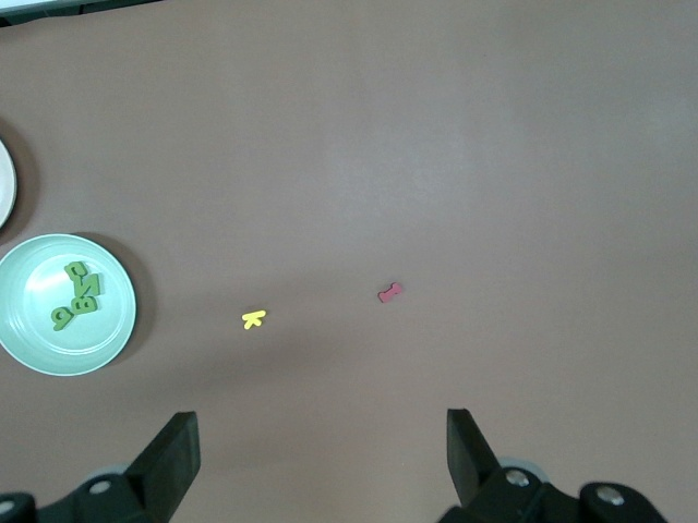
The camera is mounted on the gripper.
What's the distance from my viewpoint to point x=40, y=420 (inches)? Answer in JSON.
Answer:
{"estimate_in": 24.1}
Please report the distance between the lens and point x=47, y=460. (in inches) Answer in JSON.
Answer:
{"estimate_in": 24.3}
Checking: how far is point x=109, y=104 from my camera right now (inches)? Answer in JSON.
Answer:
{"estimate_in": 22.6}
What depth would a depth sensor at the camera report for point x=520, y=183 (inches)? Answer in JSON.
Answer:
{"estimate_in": 23.9}
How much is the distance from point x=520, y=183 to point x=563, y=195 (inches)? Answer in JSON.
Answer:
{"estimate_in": 2.6}
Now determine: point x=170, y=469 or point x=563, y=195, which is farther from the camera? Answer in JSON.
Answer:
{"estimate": "point x=563, y=195"}
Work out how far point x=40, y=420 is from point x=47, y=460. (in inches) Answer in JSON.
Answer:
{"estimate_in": 2.5}
